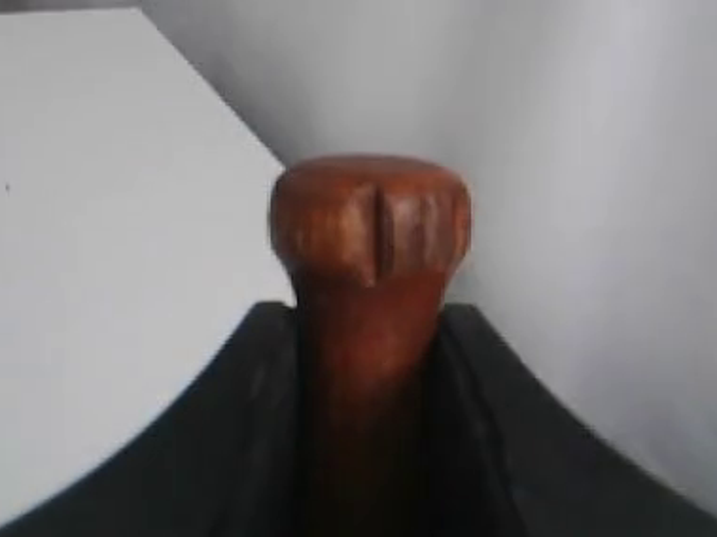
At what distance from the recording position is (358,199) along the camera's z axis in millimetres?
103

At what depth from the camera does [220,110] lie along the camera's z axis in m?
0.84

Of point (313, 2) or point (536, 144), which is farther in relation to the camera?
point (313, 2)

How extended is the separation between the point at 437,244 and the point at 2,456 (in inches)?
17.00

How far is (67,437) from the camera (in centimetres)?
50.1

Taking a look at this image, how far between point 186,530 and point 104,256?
23.22 inches

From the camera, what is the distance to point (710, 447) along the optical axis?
1.816ft

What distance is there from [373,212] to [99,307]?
0.52 m

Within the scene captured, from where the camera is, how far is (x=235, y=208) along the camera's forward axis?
0.71 metres

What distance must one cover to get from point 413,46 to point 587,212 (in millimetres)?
186

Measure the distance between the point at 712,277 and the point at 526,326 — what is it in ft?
0.51

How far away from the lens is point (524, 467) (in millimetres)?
78

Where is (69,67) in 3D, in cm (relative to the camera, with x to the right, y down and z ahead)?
(-27.3, -18.9, 86.4)

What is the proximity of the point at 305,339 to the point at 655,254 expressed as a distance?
1.552ft

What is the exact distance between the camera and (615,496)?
7.5 centimetres

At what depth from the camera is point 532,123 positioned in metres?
0.59

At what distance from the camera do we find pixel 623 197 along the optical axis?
0.55 metres

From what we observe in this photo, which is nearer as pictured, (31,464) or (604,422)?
(31,464)

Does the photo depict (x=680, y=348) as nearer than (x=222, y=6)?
Yes

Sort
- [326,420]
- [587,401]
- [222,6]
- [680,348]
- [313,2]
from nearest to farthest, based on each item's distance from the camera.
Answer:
[326,420]
[680,348]
[587,401]
[313,2]
[222,6]

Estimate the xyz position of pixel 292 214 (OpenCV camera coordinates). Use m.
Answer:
(-0.008, -0.006, 0.106)

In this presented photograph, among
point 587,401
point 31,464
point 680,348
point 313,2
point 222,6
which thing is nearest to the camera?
point 31,464

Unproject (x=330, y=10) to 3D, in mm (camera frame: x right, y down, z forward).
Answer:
(-23, -210, 743)
